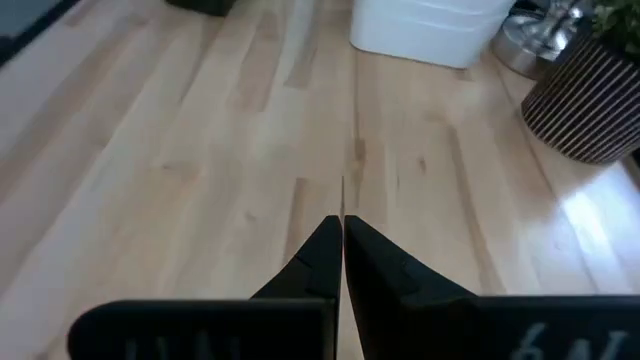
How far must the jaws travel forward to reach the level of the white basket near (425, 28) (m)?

~0.355m

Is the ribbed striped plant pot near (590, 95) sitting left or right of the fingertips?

Right

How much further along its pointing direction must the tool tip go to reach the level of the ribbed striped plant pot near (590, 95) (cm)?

~24.4cm

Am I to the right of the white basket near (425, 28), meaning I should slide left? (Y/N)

N

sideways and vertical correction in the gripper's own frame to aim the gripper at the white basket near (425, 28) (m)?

0.124m right; 0.090m up

